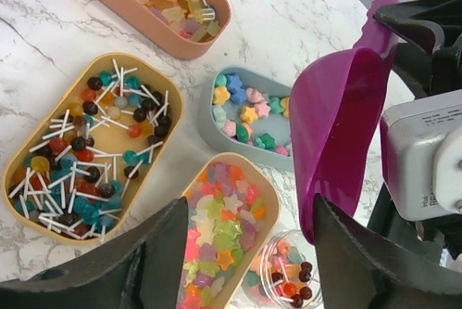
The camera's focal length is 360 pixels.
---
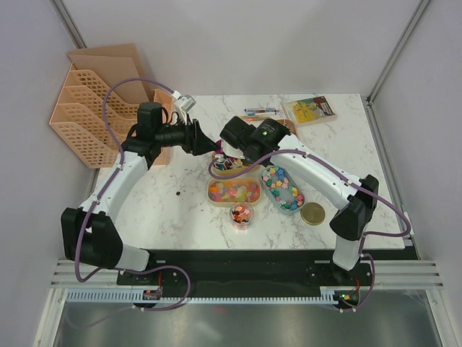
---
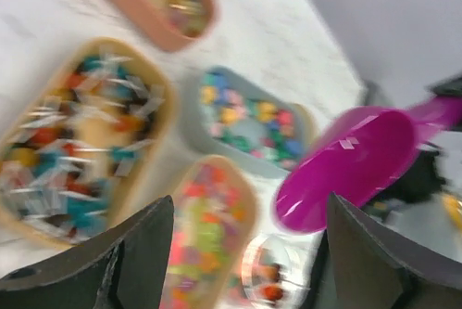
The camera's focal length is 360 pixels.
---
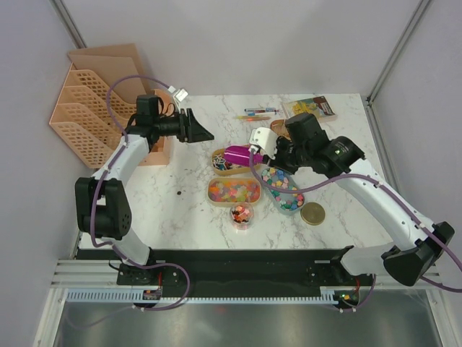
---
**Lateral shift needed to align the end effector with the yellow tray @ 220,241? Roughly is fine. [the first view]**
left: 3 cm

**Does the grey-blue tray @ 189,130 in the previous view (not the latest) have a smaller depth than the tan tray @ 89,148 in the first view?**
no

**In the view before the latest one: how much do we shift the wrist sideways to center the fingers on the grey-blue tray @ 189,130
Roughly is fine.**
left: 7 cm

